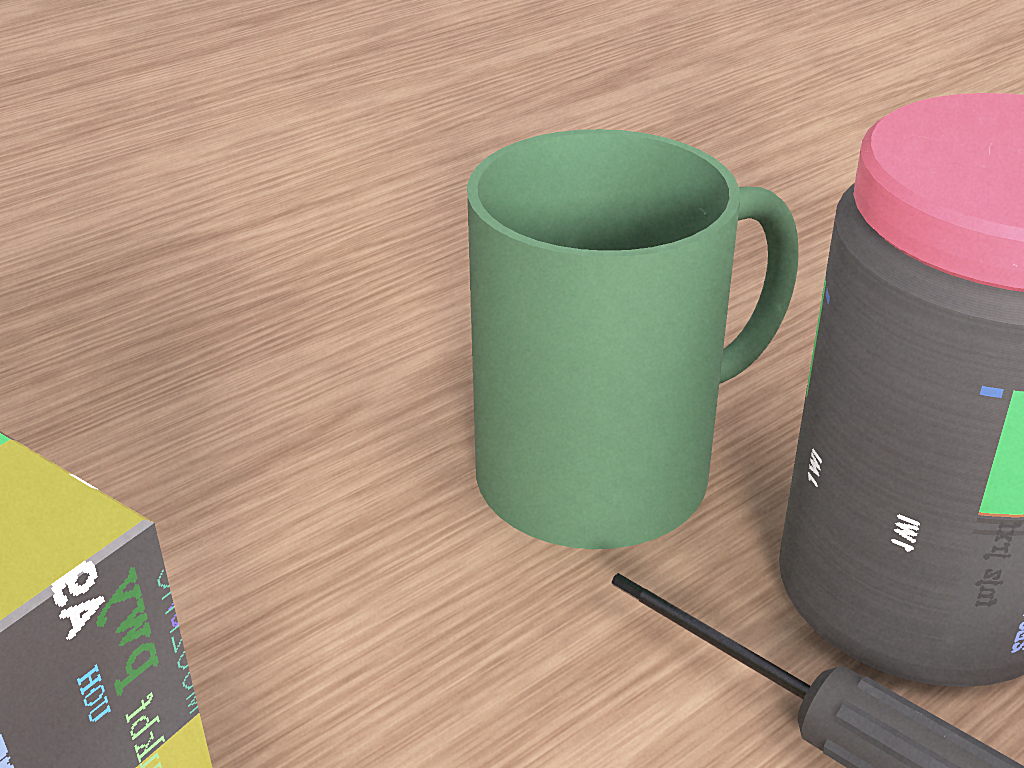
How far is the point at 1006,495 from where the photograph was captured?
11.58 inches

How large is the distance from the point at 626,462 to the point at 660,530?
3.4cm

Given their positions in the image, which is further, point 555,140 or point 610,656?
point 555,140

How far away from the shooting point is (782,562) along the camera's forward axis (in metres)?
0.365

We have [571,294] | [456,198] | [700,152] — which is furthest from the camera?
[456,198]

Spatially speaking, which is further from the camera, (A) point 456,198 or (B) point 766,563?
(A) point 456,198

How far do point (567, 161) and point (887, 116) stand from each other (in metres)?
0.111

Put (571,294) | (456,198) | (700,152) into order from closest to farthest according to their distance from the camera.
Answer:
(571,294) → (700,152) → (456,198)

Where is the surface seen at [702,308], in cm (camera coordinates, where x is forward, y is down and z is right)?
(34.6, -2.1, 5.3)

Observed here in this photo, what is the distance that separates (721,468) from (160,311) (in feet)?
0.756

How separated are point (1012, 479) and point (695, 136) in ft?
1.187

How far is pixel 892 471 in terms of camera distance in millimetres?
303

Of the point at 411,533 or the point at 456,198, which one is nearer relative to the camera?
the point at 411,533

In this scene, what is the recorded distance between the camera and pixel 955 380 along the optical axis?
0.281 metres

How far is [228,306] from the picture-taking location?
49.8 centimetres

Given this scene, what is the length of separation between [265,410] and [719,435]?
15.9 centimetres

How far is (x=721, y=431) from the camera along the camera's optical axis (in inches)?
17.01

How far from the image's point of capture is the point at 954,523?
0.302 meters

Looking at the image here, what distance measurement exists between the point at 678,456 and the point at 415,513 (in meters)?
0.087

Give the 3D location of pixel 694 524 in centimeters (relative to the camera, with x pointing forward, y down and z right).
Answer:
(39.4, 4.4, 5.7)

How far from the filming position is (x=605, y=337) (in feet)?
1.112

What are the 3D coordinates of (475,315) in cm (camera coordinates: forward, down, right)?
(36.6, -2.0, -1.1)

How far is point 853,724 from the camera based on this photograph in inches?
12.07
